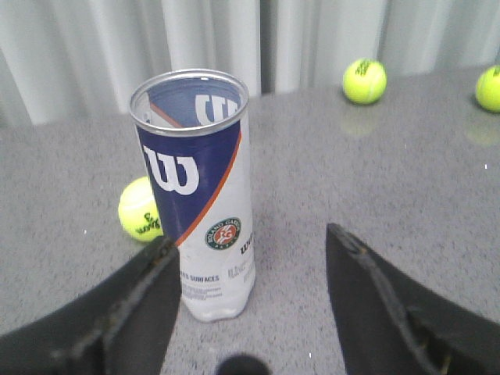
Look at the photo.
### Hey, how wide's the ball located at (365, 78)? I need it in metres.
Around 0.065 meters, I'd say.

### Hey, how wide's the can? I need it in metres.
Around 0.065 meters, I'd say.

### What is the direct line distance between the can located at (190, 113) and the ball located at (365, 78)? I need it in metres.
About 0.396 meters apart.

### If I'm looking through this camera, how far away is the can? I need it in metres.
The depth is 0.275 meters.

### the depth at the ball located at (365, 78)? I need it in metres.
Looks like 0.589 meters.

